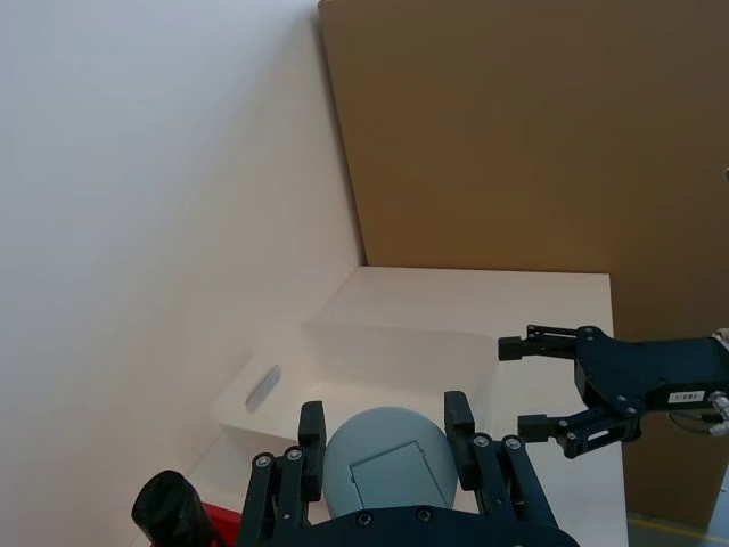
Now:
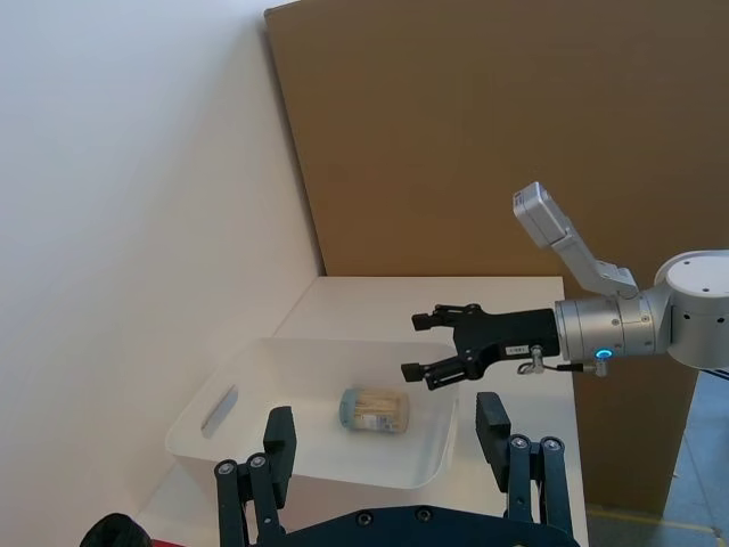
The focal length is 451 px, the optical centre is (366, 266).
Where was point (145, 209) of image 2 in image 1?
[201, 192]
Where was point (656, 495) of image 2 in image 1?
[702, 508]
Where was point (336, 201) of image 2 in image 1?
[381, 191]
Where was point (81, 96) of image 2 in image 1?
[148, 83]
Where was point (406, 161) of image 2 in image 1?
[452, 153]
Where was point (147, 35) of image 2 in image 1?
[209, 27]
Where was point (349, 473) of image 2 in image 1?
hidden
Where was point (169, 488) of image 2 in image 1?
[213, 458]
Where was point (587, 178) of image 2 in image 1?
[640, 174]
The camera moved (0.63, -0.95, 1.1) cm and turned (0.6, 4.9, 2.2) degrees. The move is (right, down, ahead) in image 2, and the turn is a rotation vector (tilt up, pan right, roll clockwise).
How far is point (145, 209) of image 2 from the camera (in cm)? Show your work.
In image 1: (201, 192)
Lens distortion: small
Corrected for the turn = (201, 192) rotated by (-0.6, -4.9, -2.2) degrees = (153, 202)
Shift in x = 153 - 145 = 8 px, too small to triangulate
Estimated depth: about 54.3 cm
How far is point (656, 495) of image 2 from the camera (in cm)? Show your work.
In image 1: (702, 508)
Lens distortion: small
Corrected for the turn = (702, 508) rotated by (-0.6, -4.9, -2.2) degrees = (655, 488)
Shift in y = 488 - 495 = -7 px, too small to triangulate
Estimated depth: about 96.8 cm
